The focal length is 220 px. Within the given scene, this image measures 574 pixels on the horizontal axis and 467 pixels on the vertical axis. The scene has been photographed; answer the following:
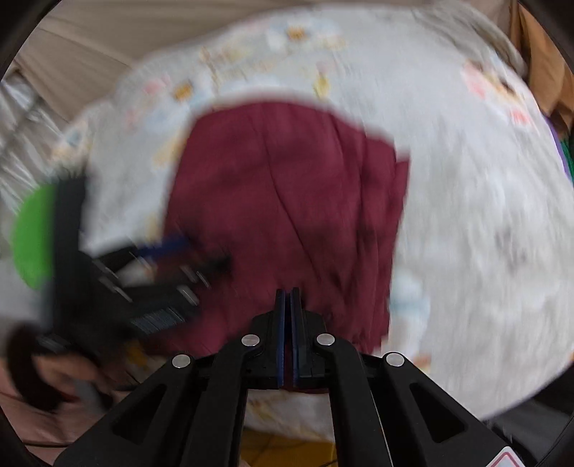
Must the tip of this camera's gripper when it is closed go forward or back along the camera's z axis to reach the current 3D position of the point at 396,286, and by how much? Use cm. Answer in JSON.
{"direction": "forward", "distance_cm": 6.0}

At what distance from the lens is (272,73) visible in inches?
13.04

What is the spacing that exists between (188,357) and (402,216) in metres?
0.215

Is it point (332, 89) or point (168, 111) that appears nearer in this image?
point (332, 89)

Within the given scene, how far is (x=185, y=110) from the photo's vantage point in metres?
0.391

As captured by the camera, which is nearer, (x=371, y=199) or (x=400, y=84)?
(x=371, y=199)

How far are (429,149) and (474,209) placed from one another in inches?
3.53

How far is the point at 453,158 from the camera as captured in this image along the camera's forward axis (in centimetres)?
19.9

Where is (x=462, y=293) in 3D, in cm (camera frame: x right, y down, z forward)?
(17.5, 5.2, 16.6)

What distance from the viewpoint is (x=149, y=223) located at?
0.324 meters

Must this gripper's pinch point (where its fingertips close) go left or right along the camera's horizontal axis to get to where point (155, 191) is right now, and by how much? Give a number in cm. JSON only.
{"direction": "left", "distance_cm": 23.9}

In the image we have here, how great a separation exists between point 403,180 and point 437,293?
12.0cm

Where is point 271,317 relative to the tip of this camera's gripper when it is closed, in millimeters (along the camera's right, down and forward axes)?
(-9, -2, -32)

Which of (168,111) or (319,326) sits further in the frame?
(168,111)

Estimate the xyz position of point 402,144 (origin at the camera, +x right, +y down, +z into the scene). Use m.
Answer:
(0.139, -0.118, 0.223)

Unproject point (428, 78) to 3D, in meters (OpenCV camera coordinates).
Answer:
(0.231, -0.266, 0.232)

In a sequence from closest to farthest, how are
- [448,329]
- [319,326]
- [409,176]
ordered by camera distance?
[319,326]
[448,329]
[409,176]

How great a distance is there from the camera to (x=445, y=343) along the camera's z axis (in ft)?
0.527

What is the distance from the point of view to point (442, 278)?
0.177 meters

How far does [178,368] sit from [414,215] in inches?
9.00

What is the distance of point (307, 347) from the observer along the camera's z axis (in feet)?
0.256

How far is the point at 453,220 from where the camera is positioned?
0.608 feet

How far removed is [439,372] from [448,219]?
6.29 inches

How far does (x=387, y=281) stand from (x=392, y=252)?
28mm

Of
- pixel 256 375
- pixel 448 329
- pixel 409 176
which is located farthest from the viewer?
pixel 409 176

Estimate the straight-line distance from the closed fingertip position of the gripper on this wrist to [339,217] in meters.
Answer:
0.092

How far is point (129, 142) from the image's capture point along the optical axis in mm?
443
